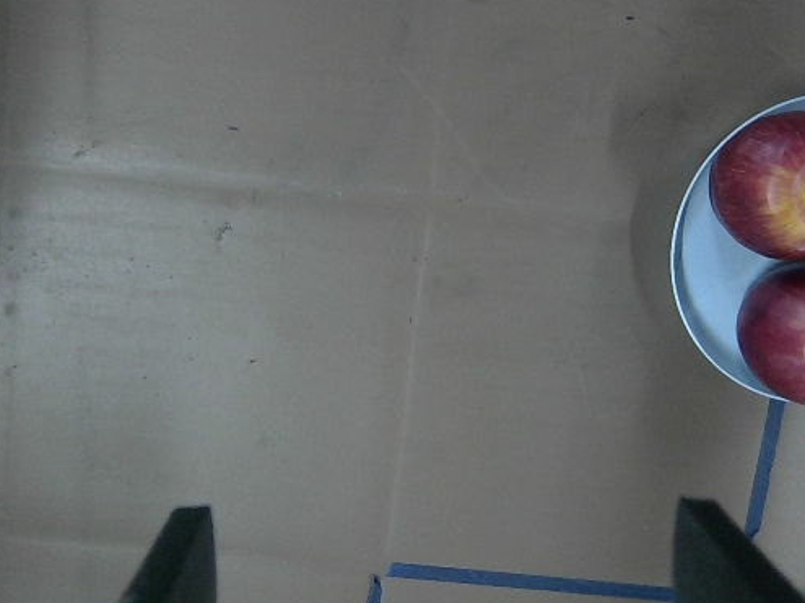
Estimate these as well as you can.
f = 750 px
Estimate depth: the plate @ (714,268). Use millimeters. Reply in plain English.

Seen from the camera, the plate lies at a depth of 456 mm.

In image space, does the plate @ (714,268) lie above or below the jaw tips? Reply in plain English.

In the photo, the plate @ (714,268) is above the jaw tips.

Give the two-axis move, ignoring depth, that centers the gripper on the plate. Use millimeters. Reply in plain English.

The planar move that aligns the end effector with the plate is 188 mm right and 18 mm up.

